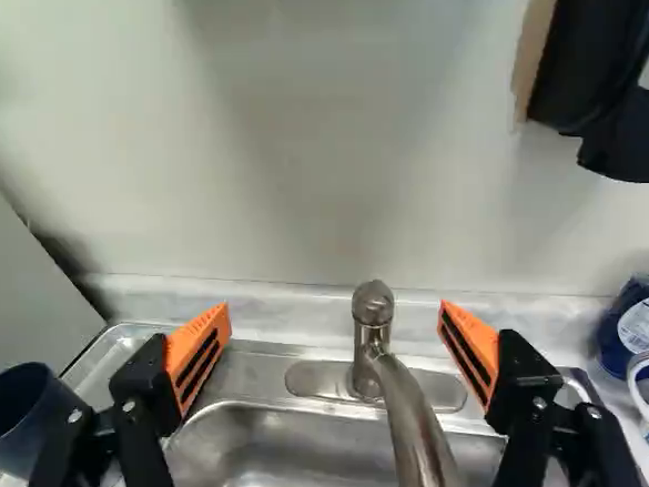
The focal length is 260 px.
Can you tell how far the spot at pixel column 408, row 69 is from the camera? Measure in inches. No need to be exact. 10
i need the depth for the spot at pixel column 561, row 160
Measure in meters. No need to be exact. 0.28
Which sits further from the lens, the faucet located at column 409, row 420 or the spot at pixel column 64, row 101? spot at pixel column 64, row 101
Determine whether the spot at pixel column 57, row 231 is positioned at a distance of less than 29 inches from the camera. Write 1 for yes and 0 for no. 1
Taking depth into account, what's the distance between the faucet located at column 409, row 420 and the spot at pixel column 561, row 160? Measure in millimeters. 306
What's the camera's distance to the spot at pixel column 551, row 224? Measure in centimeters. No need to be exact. 32
